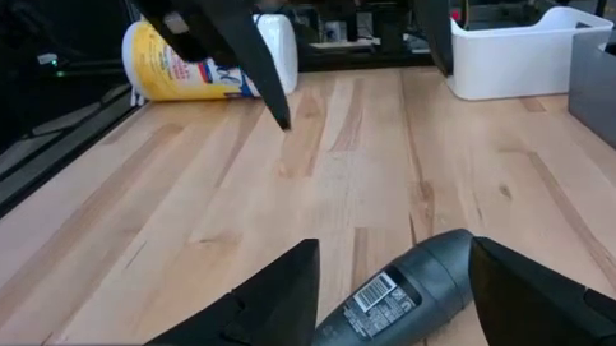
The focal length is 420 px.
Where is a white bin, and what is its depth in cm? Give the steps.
Pixel: (512, 60)
Endpoints: (528, 27), (534, 94)
Span in the image = √((534 − 528)² + (94 − 27)²) = 67 px
Real span ≈ 8.3 cm
Distance = focal length × real span / span in the image = 420 × 8.3 / 67 = 52.0 cm
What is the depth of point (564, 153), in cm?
40.3
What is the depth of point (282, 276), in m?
0.08
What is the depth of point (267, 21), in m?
0.53
